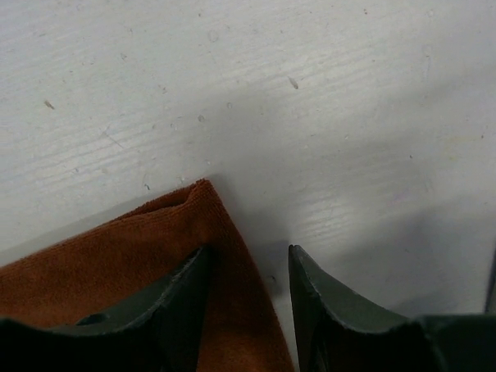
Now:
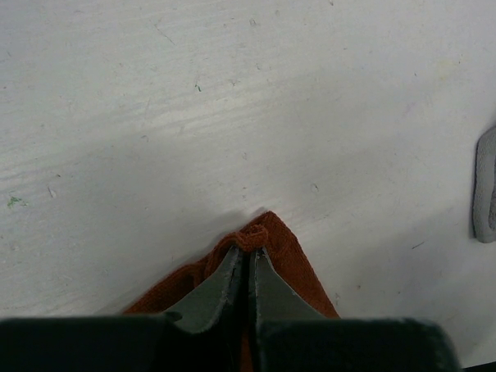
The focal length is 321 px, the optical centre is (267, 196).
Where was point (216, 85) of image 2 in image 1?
[164, 183]
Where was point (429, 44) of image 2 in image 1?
[434, 119]
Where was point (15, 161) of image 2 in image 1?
[0, 250]
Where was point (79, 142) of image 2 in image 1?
[47, 236]
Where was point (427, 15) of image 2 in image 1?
[434, 83]
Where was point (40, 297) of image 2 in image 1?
hidden
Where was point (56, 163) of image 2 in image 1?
[30, 252]
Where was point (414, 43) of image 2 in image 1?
[411, 119]
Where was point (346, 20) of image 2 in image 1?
[315, 103]
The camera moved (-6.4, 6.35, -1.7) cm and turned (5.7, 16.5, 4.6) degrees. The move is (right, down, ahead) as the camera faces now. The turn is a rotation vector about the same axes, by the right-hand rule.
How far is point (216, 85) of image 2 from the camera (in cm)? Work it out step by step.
In image 1: (164, 183)
Lens distortion: small
Corrected for the turn = (164, 183) rotated by (-5.7, -16.5, -4.6) degrees = (48, 229)
Shift in x = 48 − 216 = -168 px
Pixels from centre = 48 − 267 = -219 px
Depth = (focal length × move right − pixels from centre × move ahead) ÷ shift = (321 × (-6.4) − (-219) × (-1.7)) ÷ (-168) = (-2054.4 − 372.3) ÷ (-168) = -2426.7 ÷ (-168) = 14.4 cm
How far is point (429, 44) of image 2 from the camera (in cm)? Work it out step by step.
In image 1: (434, 119)
Lens distortion: small
Corrected for the turn = (434, 119) rotated by (-5.7, -16.5, -4.6) degrees = (323, 150)
Shift in x = 323 − 429 = -106 px
Pixels from centre = 323 − 267 = 56 px
Depth = (focal length × move right − pixels from centre × move ahead) ÷ shift = (321 × (-6.4) − 56 × (-1.7)) ÷ (-106) = (-2054.4 − (-95.2)) ÷ (-106) = -1959.2 ÷ (-106) = 18.5 cm
